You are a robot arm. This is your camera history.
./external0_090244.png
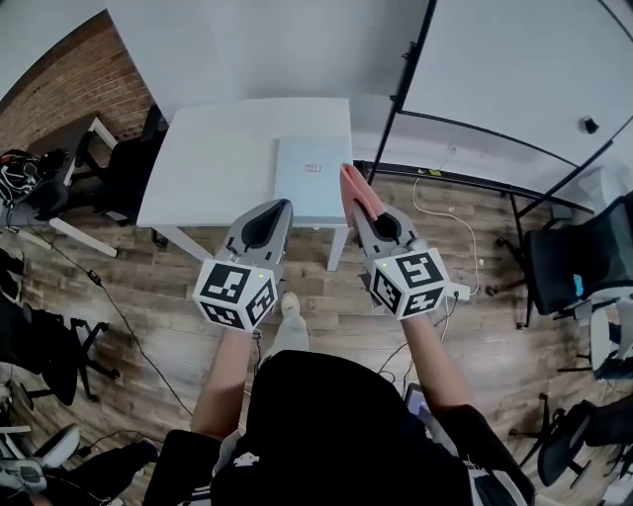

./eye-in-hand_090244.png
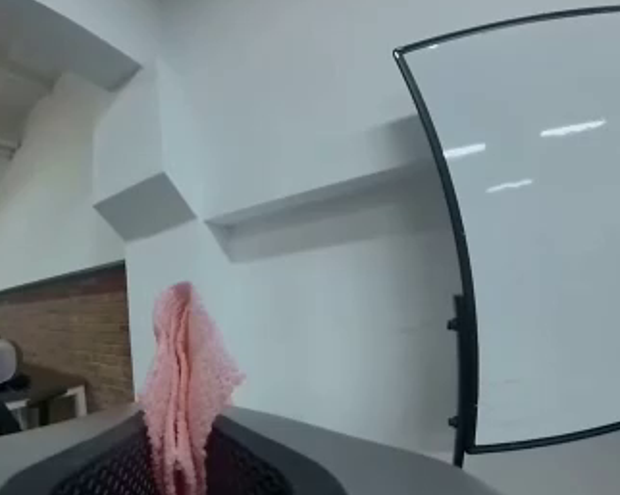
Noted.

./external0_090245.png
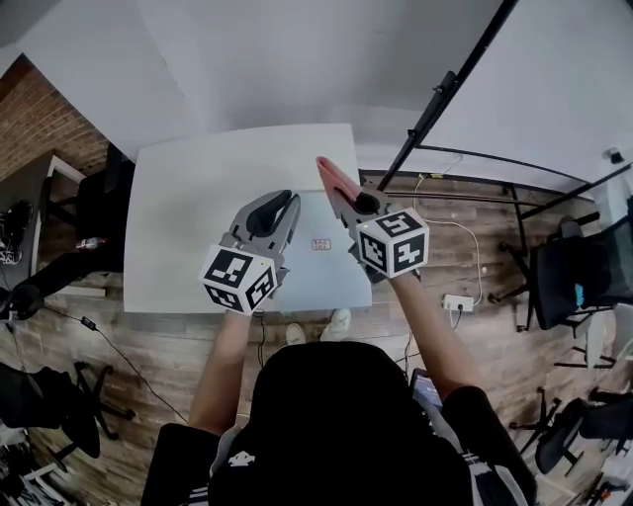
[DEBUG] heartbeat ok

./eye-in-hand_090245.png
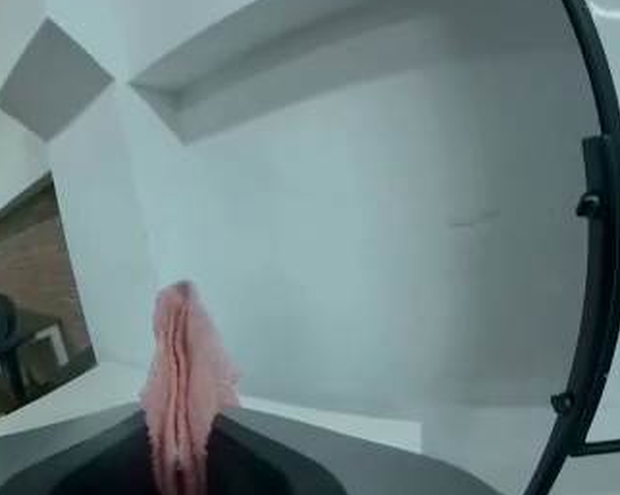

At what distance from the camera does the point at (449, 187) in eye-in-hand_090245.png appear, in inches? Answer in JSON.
{"value_in": 21.9}
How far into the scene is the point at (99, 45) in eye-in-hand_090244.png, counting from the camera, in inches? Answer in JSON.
{"value_in": 29.4}
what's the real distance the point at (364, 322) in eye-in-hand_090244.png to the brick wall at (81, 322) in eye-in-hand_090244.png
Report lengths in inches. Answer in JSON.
{"value_in": 61.0}
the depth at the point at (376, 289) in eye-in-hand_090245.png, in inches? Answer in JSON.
{"value_in": 24.8}
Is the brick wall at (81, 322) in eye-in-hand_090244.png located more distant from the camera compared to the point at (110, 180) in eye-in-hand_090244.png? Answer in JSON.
{"value": true}
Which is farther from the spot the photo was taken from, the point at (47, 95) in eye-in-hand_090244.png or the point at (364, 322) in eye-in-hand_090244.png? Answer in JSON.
{"value": "point at (47, 95) in eye-in-hand_090244.png"}
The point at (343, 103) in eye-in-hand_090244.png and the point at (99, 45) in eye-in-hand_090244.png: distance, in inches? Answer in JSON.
{"value_in": 35.0}
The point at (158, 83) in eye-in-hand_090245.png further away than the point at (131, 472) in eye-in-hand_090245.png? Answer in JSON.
{"value": true}
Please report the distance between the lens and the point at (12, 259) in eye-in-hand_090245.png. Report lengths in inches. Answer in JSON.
{"value_in": 47.1}
